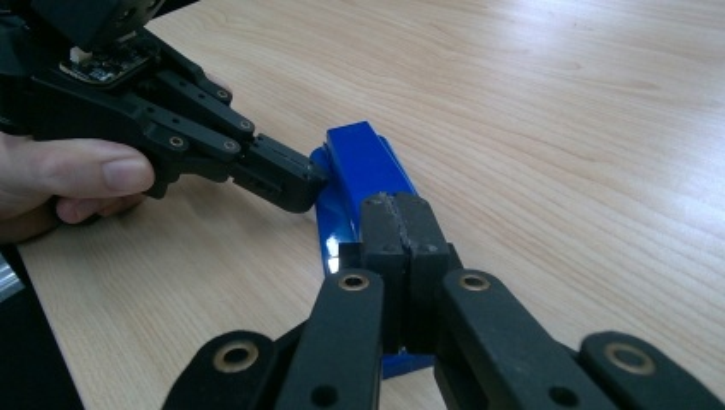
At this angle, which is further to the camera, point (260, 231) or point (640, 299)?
point (260, 231)

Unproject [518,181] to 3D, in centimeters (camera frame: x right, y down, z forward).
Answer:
(8.7, -1.3, 20.3)

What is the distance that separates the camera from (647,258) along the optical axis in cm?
16.4

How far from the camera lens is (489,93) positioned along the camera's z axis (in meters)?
0.260

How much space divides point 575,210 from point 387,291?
0.481 feet

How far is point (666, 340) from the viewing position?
141mm

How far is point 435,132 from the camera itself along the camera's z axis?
0.782 feet

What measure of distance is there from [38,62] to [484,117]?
0.743 feet

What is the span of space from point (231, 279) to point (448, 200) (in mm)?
118

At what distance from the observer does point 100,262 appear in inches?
7.69

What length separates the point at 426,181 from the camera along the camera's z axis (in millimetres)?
210

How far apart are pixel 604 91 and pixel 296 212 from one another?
8.72 inches

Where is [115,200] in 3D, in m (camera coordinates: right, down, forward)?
(-0.132, -0.003, 0.198)

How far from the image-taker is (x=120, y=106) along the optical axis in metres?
0.138

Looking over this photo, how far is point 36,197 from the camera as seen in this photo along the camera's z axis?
16.1 cm

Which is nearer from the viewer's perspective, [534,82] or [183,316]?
[183,316]

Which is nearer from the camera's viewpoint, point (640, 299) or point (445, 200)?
point (640, 299)
